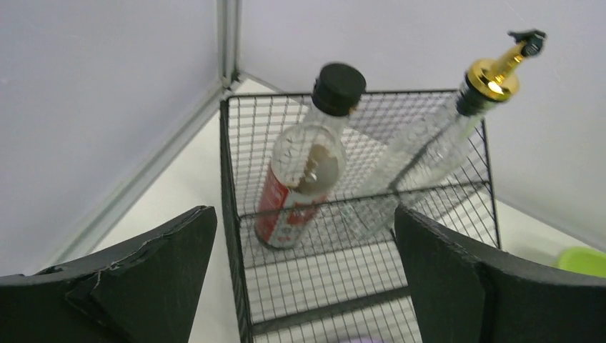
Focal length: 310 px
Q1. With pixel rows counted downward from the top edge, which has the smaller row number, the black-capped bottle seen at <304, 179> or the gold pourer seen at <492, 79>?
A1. the gold pourer

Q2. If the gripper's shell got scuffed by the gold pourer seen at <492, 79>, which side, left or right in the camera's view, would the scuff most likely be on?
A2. right

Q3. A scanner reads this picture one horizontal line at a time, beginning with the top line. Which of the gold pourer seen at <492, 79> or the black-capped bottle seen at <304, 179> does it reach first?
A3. the gold pourer

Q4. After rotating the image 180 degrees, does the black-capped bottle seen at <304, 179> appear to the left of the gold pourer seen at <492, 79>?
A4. no

